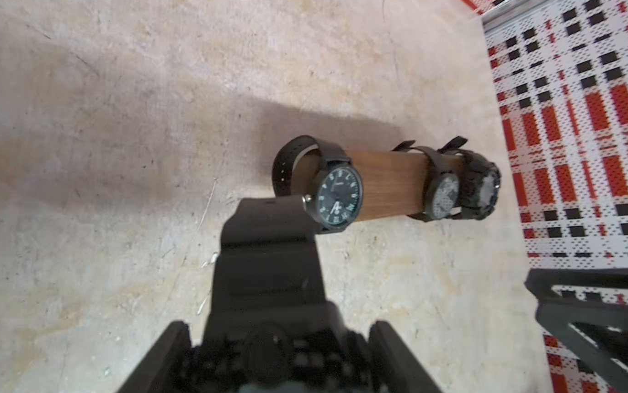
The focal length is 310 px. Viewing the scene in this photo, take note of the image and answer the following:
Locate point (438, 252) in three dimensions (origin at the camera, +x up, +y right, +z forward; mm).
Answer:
(-66, 159, 436)

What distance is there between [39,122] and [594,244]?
83.2 cm

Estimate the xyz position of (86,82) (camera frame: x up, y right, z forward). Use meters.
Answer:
(0.071, -0.152, 0.183)

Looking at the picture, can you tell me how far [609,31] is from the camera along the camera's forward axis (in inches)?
24.43

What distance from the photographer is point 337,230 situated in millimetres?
204

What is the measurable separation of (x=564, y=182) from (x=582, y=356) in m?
0.582

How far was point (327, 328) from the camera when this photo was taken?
73 mm

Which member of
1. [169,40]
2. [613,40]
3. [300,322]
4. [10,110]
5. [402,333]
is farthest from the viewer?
[613,40]

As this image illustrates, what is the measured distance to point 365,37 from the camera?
40.2cm

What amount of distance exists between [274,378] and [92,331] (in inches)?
6.63

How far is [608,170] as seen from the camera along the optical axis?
2.052ft

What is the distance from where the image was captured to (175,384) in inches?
3.17

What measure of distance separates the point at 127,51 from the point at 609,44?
818 mm

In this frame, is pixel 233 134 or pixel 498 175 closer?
pixel 233 134

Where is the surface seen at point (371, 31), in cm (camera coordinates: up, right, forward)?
(21.1, 7.7, 41.3)

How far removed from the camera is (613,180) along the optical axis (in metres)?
0.621

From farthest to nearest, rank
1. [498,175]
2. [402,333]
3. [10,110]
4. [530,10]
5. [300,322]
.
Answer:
1. [530,10]
2. [402,333]
3. [498,175]
4. [10,110]
5. [300,322]

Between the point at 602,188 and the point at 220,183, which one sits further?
the point at 602,188

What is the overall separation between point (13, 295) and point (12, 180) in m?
0.058

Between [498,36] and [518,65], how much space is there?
0.086 m

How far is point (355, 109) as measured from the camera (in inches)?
14.42

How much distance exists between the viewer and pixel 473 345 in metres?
0.458
